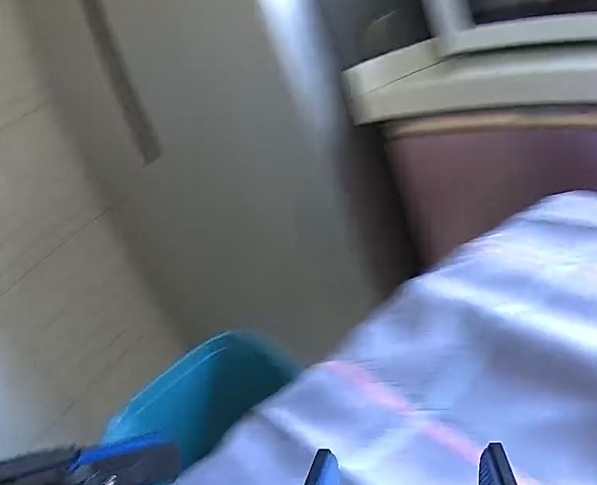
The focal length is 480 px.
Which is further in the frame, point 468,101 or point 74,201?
point 74,201

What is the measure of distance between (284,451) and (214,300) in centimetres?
96.3

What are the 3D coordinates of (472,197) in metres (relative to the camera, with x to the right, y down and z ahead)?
(0.236, -0.068, 0.628)

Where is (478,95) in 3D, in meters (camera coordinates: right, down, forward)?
(0.211, -0.191, 0.545)

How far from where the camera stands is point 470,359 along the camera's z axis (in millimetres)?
229

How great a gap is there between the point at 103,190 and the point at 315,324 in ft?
2.561

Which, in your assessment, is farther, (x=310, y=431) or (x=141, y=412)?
(x=141, y=412)

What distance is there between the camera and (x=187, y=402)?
0.471 metres

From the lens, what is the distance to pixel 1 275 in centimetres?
116.4

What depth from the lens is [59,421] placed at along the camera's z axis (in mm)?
1259

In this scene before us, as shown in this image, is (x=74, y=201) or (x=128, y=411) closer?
(x=128, y=411)

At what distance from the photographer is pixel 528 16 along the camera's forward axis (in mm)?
620

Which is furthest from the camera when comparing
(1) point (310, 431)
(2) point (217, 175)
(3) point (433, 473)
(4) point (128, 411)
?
(2) point (217, 175)

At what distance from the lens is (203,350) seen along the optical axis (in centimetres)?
48.0

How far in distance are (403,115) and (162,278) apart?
914 millimetres

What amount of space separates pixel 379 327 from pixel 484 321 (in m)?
0.070

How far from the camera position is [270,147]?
28.33 inches

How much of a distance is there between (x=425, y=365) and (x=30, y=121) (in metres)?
1.358

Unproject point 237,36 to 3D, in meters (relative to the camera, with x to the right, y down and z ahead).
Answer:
(-0.100, -0.297, 0.641)

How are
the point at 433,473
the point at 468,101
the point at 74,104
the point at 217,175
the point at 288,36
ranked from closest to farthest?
the point at 433,473 → the point at 468,101 → the point at 288,36 → the point at 217,175 → the point at 74,104

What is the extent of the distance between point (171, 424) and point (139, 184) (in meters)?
0.764

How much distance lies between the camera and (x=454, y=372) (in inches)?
8.97

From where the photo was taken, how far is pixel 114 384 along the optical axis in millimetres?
1391
